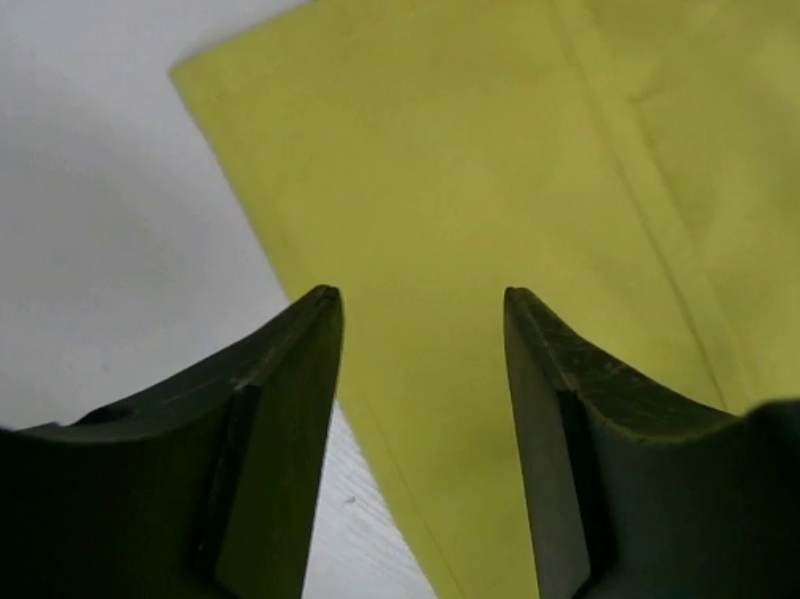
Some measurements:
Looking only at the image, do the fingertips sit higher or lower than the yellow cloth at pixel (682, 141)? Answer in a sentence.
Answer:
In the image, the fingertips appear lower than the yellow cloth at pixel (682, 141).
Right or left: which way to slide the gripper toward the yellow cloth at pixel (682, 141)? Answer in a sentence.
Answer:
Relative to the gripper, the yellow cloth at pixel (682, 141) is on the right.
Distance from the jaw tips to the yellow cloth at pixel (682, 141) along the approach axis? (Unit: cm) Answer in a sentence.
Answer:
The along-axis distance from the fingertips to the yellow cloth at pixel (682, 141) works out to 14.0 cm.
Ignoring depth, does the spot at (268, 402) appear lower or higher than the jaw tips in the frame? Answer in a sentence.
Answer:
In the frame, the spot at (268, 402) appears lower than the jaw tips.
